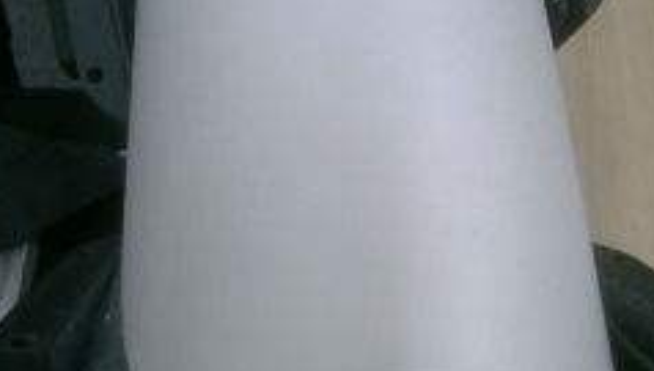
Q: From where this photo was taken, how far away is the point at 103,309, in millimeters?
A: About 79 mm.
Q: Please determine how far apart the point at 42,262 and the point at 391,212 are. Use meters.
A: About 0.278 m.
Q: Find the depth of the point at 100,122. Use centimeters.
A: About 40.8 cm.
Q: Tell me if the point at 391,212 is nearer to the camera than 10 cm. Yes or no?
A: Yes.
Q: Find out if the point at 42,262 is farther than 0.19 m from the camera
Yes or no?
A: Yes.
